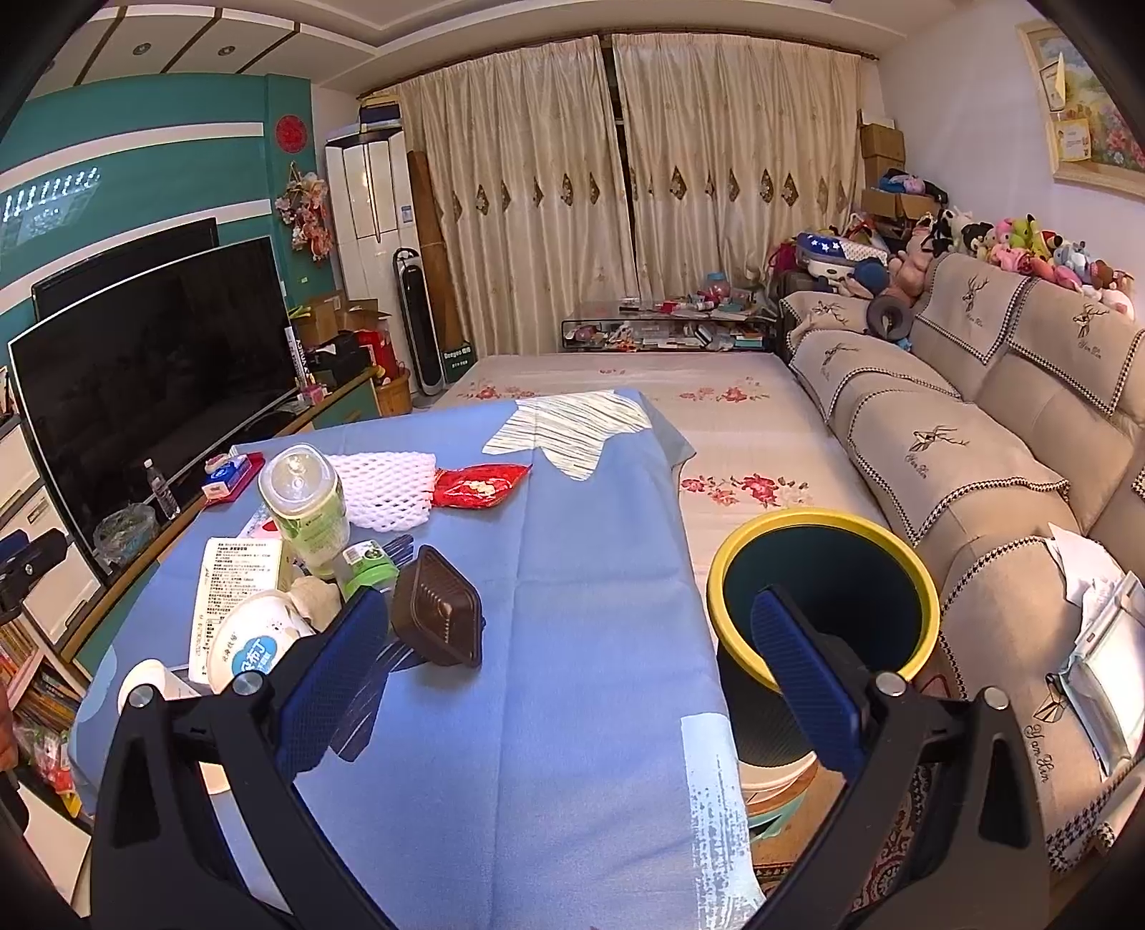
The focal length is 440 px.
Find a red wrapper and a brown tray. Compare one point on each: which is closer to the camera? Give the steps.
Red wrapper: pixel (481, 485), depth ≈ 42.7 cm
Brown tray: pixel (439, 617), depth ≈ 25.4 cm
Compare the depths: 25.4 < 42.7
Closer: brown tray
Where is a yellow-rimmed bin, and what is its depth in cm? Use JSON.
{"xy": [822, 594], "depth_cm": 44.0}
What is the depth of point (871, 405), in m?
1.136
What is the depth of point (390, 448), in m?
0.529
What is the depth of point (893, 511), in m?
0.937
